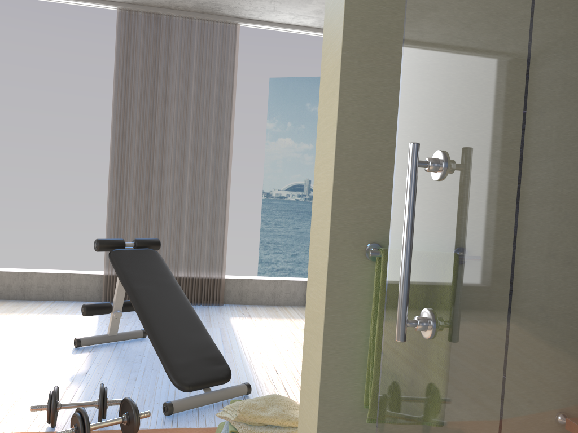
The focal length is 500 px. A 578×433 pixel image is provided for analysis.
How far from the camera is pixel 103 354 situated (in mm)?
3234

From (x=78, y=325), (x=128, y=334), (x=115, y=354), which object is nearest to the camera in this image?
(x=115, y=354)

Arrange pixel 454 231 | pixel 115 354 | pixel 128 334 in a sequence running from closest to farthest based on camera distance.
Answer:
pixel 454 231 → pixel 115 354 → pixel 128 334

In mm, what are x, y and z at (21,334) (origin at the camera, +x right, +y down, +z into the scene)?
(-1895, 838, 3548)

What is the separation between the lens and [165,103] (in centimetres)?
470

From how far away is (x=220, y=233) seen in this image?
191 inches

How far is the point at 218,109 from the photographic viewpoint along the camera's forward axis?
481 centimetres

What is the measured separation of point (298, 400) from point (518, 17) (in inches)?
96.1

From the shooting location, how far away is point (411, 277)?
2.71ft

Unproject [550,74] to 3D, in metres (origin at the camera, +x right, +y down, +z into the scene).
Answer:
(0.27, -0.15, 0.53)

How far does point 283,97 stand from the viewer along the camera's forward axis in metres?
35.6

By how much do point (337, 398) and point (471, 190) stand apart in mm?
772

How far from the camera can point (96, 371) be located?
2918 mm

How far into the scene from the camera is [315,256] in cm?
135

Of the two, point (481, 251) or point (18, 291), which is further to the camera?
point (18, 291)

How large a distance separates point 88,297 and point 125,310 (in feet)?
4.77

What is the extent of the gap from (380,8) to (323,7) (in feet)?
11.2

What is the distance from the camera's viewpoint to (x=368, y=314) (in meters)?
1.26

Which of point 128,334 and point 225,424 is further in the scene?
point 128,334

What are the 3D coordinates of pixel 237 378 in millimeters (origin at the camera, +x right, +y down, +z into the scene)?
(-305, 956, 2959)

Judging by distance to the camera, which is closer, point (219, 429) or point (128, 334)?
point (219, 429)

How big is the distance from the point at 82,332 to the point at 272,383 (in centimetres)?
162

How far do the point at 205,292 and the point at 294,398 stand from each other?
7.54ft
